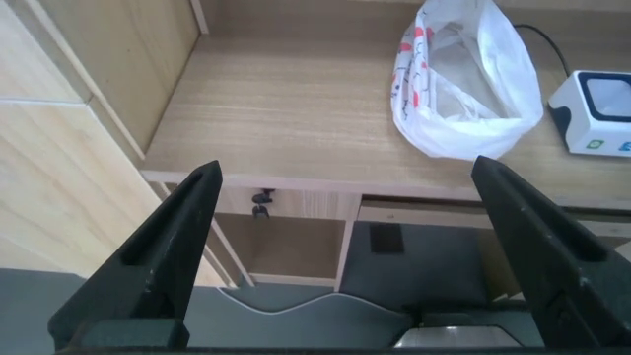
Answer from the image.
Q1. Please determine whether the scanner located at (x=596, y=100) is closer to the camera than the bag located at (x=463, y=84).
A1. yes

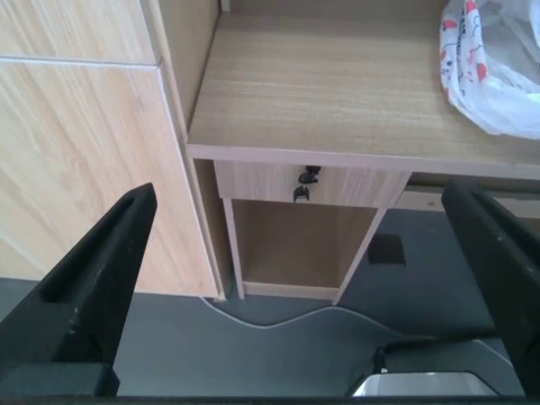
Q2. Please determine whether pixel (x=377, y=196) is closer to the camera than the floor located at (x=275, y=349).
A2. yes

